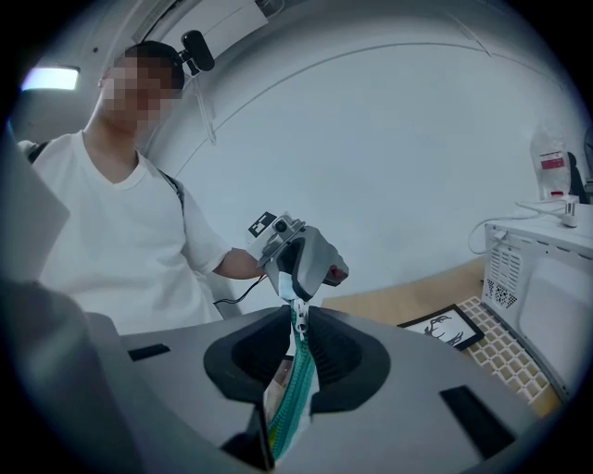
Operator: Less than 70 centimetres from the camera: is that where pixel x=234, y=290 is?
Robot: no
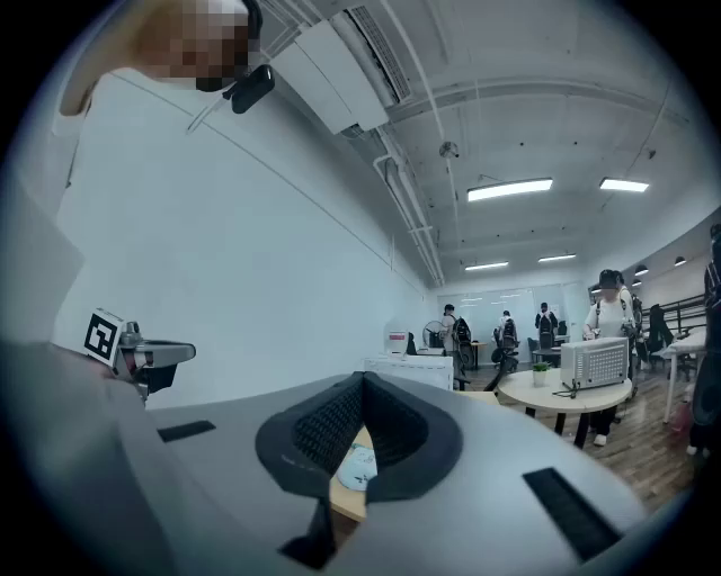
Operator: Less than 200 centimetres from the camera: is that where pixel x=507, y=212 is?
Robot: no
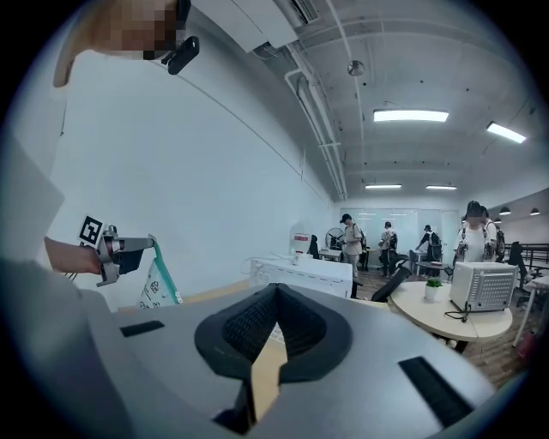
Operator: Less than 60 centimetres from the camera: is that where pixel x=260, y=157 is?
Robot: no
